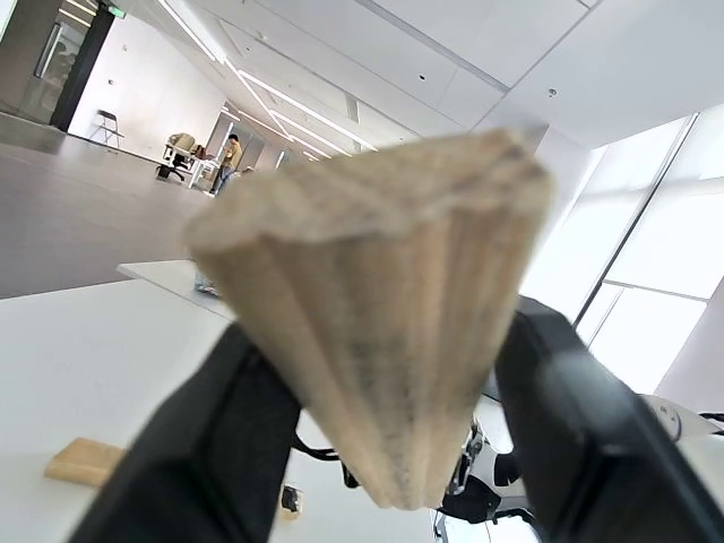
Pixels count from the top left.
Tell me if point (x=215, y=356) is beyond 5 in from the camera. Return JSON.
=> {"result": false}
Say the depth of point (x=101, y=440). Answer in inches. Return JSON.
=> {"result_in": 14.1}
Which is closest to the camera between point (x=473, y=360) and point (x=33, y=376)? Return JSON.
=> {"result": "point (x=473, y=360)"}
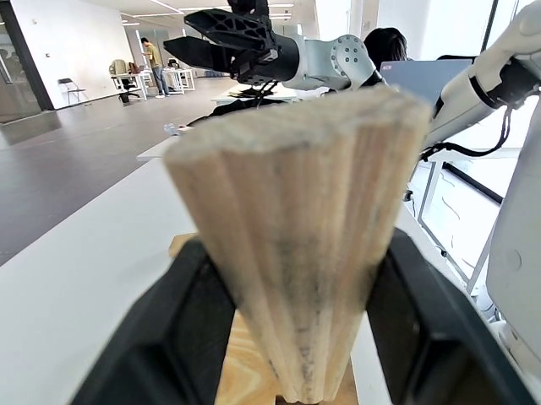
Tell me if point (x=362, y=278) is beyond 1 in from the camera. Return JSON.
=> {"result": true}
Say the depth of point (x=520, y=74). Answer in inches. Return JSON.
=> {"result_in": 11.0}
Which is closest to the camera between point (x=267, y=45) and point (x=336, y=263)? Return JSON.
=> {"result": "point (x=336, y=263)"}
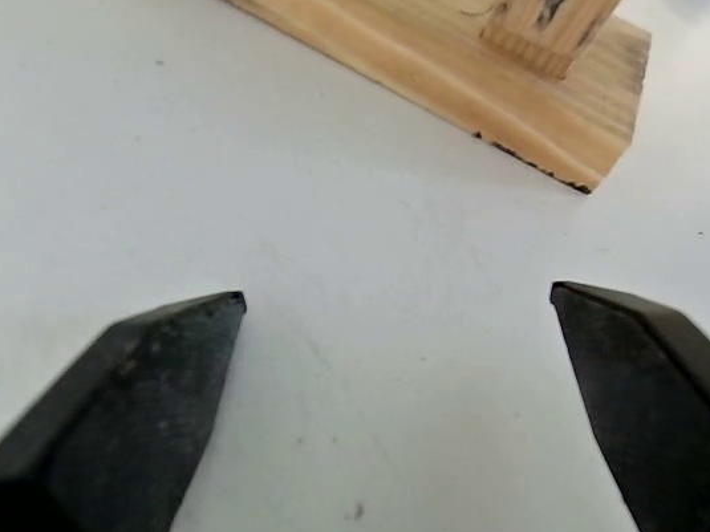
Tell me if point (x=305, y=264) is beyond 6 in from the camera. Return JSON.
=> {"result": false}
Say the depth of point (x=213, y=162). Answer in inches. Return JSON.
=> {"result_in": 5.2}
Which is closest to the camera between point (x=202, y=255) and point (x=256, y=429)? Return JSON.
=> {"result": "point (x=256, y=429)"}
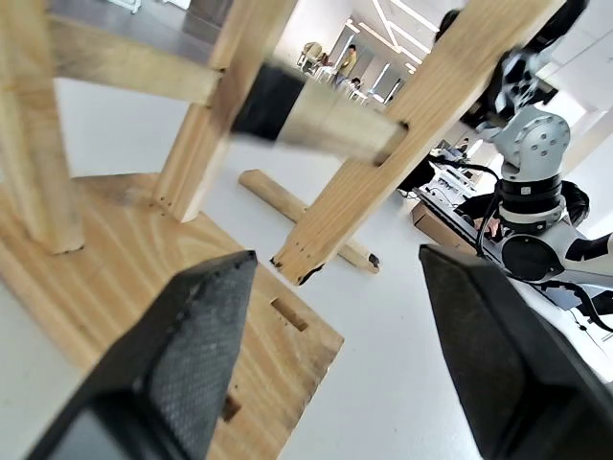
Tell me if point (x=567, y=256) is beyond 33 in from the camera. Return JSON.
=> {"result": false}
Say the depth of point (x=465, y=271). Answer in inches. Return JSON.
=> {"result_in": 2.8}
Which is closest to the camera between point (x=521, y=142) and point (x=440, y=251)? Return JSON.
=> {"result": "point (x=440, y=251)"}
